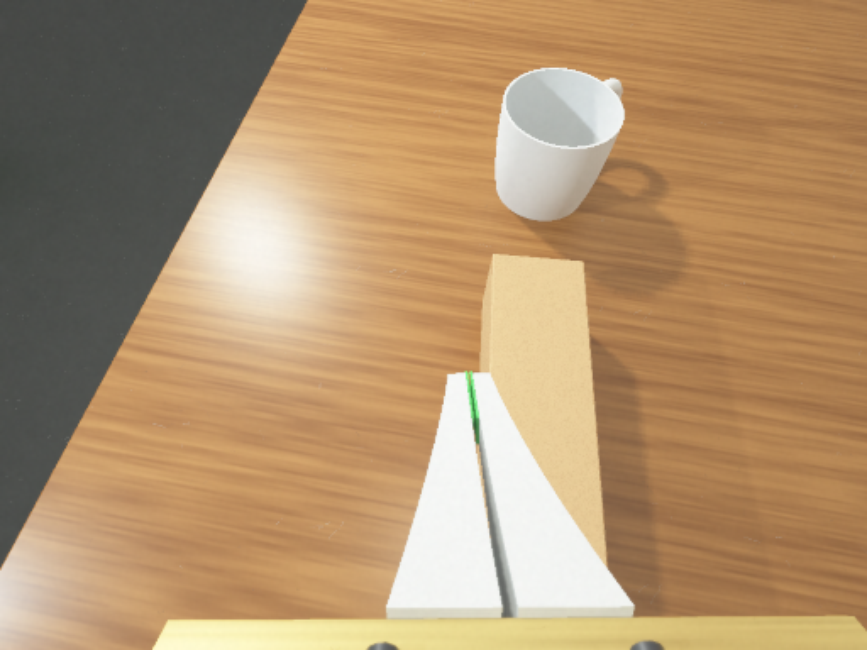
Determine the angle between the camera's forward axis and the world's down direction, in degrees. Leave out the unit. 29
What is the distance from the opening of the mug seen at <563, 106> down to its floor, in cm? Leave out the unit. 6.6
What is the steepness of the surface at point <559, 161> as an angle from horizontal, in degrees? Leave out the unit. 89
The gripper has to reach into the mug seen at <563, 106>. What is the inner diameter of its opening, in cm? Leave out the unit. 7.3
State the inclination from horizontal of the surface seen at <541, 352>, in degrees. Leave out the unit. 0
